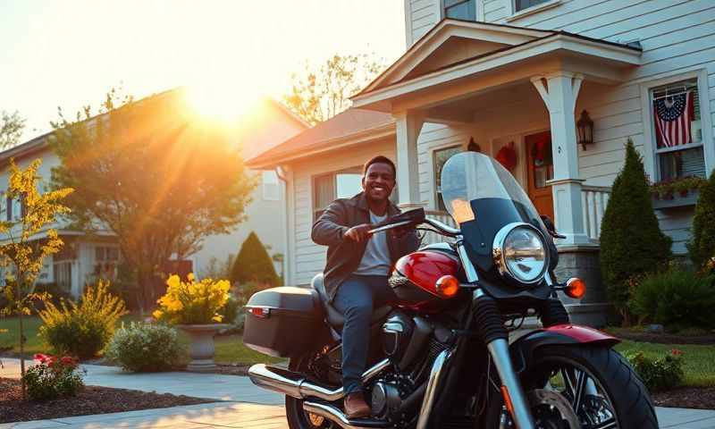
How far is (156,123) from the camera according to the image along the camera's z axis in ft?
86.2

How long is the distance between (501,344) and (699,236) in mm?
8485

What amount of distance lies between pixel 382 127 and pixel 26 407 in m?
10.6

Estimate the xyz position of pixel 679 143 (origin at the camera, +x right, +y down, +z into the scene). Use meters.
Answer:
(4.87, -1.07, 12.86)

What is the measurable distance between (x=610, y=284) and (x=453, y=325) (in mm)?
8254

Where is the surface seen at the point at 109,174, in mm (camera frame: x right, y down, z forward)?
(-7480, -1200, 25656)

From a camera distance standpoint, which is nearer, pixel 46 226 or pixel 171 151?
pixel 171 151

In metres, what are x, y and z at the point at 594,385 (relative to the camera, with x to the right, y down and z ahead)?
(1.00, 0.72, 3.59)

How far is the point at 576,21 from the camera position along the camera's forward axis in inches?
570

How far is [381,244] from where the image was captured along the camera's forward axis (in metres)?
5.12

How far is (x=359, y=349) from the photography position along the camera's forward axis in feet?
15.2

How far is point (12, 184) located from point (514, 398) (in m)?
6.62

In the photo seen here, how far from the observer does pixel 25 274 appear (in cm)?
904

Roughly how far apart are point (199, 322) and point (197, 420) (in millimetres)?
4961

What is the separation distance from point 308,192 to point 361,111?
2449 millimetres

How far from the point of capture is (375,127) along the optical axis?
57.2 ft

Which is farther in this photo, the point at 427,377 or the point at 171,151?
the point at 171,151

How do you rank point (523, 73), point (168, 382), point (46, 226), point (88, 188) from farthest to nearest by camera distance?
point (46, 226) > point (88, 188) > point (523, 73) > point (168, 382)

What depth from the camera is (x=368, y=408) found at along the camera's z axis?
449 cm

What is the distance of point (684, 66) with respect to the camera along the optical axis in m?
12.8

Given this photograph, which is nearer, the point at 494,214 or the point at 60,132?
the point at 494,214

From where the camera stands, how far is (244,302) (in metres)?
18.9

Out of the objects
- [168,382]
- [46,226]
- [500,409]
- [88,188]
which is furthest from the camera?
[46,226]
